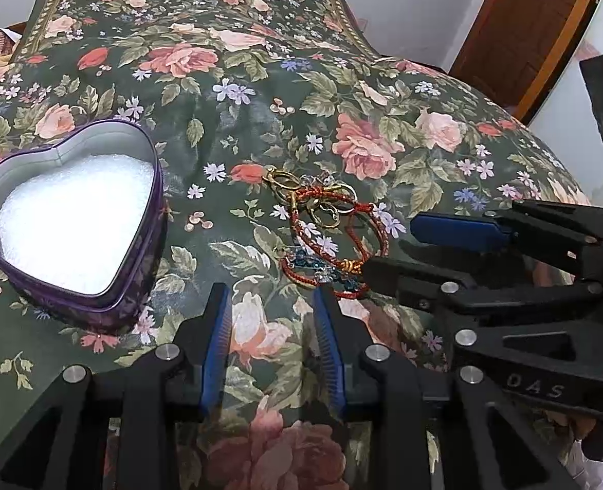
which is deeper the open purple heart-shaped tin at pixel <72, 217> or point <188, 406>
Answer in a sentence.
Looking at the open purple heart-shaped tin at pixel <72, 217> and point <188, 406>, the one further back is the open purple heart-shaped tin at pixel <72, 217>.
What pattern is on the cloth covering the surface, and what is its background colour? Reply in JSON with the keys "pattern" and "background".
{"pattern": "floral", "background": "dark green"}
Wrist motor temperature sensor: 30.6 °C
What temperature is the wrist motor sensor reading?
30.6 °C
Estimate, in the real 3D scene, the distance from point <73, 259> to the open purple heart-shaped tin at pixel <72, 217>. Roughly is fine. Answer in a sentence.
The estimated distance from the open purple heart-shaped tin at pixel <72, 217> to point <73, 259> is 3 cm.
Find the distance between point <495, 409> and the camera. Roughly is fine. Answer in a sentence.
Point <495, 409> sits 6 cm from the camera.
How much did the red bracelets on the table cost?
The photo can't show what the bracelets cost.
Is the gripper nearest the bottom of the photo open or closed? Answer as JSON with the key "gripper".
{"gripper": "open"}
